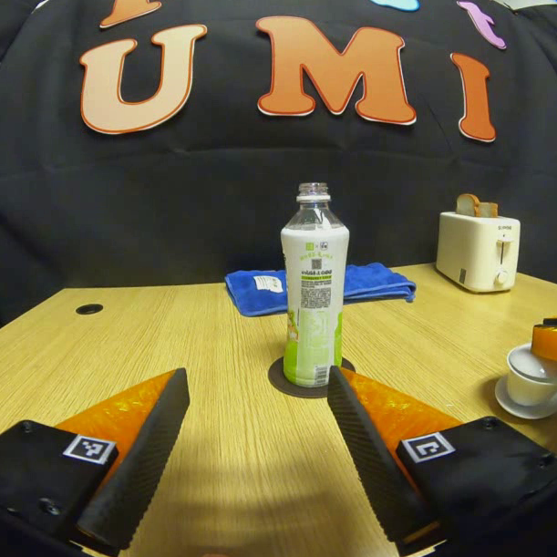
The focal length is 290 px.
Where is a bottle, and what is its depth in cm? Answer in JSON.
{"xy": [314, 235], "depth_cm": 23.3}
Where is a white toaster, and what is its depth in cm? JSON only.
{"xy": [476, 238], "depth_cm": 47.3}
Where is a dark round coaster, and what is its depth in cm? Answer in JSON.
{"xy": [310, 393], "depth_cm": 26.9}
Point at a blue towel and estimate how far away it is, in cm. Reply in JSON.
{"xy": [257, 288], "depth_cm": 56.0}
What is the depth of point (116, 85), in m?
0.509
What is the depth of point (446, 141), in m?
0.592
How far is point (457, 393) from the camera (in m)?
0.223
